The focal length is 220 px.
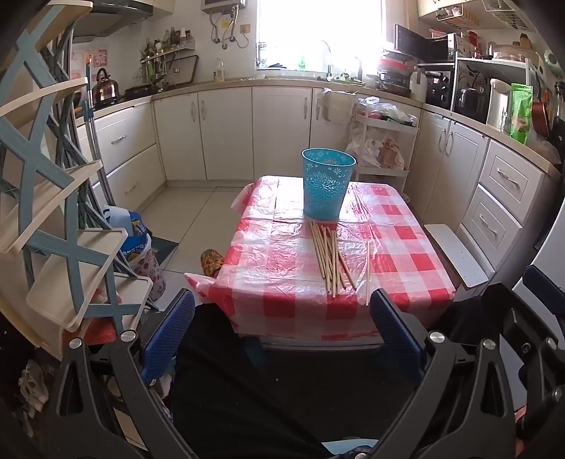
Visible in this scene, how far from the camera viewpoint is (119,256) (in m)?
0.54

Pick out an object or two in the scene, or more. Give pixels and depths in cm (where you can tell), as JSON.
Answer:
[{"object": "white stool", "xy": [455, 253], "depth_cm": 67.5}, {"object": "white cart", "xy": [385, 141]}, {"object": "red-and-white checked table", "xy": [267, 282], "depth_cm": 38.3}, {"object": "turquoise perforated bin", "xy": [328, 183], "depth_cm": 48.2}, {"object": "blue-and-cream shelf rack", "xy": [67, 218]}]

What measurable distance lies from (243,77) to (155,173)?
1055mm

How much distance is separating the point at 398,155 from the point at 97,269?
4.720 feet

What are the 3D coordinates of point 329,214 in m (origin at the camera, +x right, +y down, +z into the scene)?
(0.126, -0.039, 0.546)

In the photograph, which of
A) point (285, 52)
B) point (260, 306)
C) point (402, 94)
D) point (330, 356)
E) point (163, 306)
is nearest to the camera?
point (260, 306)

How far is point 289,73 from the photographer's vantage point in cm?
146.9

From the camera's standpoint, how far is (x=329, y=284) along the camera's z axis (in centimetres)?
38.7

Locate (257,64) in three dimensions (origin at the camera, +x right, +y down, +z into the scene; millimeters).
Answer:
(-191, -1389, 1431)

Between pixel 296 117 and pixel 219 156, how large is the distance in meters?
0.59

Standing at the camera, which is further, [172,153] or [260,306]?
[172,153]

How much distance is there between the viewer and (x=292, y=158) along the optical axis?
1401mm

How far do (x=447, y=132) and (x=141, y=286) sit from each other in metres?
1.48

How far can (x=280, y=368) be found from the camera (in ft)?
1.99

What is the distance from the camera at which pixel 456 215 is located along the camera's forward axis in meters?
0.83

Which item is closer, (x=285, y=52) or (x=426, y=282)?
(x=426, y=282)

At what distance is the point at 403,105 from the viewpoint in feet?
3.48

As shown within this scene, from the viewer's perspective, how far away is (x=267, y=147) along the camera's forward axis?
1.37m
